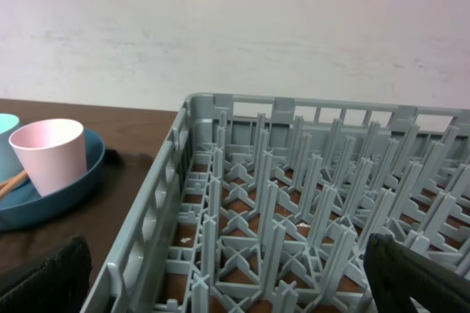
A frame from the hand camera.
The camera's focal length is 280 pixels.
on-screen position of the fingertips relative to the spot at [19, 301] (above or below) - Above
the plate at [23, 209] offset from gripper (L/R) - Left 7.9 inches
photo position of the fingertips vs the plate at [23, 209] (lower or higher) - Lower
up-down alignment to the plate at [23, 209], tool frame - Down 3.8 inches
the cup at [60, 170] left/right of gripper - Left
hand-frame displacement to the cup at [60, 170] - Left 7.2 inches, down 3.1 inches, forward 8.3 inches
